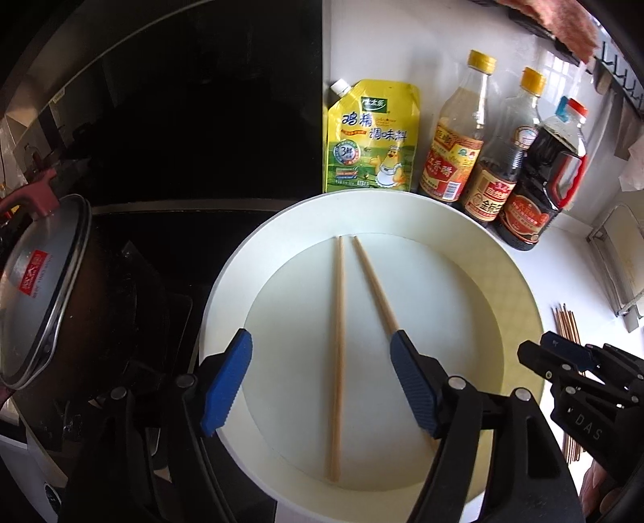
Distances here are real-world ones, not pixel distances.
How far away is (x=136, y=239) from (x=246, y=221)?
19.2 cm

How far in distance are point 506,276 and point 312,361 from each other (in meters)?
0.209

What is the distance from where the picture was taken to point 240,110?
0.222 metres

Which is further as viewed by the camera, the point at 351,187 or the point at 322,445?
the point at 351,187

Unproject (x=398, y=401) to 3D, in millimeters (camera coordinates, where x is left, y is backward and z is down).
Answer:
(-64, -178, 111)

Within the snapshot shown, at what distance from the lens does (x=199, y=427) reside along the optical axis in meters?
0.057

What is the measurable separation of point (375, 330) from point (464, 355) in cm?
9.5

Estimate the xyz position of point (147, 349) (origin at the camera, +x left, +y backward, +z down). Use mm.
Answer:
(155, -171, 71)

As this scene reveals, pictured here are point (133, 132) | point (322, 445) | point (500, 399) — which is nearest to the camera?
point (500, 399)

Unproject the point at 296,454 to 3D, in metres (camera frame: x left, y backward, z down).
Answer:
(0.020, -0.153, 0.146)

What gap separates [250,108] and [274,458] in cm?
33.1

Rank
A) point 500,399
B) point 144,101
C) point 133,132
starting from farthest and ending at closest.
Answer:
1. point 133,132
2. point 144,101
3. point 500,399

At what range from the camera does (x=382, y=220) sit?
26.3cm

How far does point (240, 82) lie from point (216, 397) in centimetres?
27.4

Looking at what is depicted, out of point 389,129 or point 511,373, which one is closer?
point 511,373

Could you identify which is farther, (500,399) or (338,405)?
(338,405)

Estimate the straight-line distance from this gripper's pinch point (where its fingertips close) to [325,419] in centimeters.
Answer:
9.4

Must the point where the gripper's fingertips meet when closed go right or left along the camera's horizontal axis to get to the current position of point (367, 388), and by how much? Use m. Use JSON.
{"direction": "right", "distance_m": 0.038}

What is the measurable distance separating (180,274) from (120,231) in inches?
7.86

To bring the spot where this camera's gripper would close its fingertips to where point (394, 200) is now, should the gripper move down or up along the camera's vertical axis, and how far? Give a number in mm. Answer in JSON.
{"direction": "up", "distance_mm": 107}

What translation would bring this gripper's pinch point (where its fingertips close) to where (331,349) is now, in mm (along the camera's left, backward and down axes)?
(-9, -74, 34)

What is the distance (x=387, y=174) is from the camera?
0.320m

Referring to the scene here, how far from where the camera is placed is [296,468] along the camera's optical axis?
144 millimetres

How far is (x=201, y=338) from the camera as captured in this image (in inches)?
5.94

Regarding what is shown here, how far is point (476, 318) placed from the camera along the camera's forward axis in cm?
22.0

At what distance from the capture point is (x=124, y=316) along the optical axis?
0.537 feet

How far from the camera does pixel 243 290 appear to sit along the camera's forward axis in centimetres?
20.9
